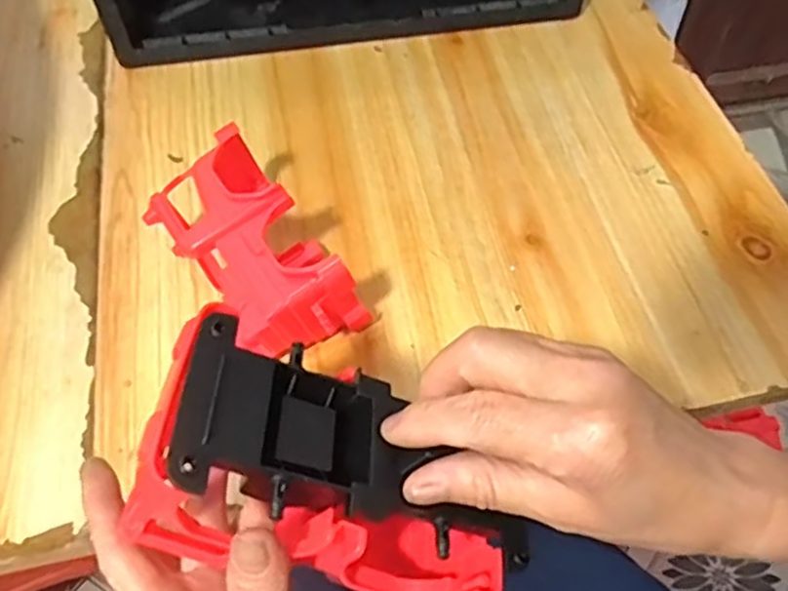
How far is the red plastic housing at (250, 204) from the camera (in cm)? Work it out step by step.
Opposite edges: (215, 133), (366, 327)
Real size: about 16.4 cm
Size in the image = sqrt((366 - 215)^2 + (327 - 133)^2) = 246 px
Focal length: about 690 px
Depth = focal length * real size / size in the image = 690 * 16.4 / 246 = 46.0 cm
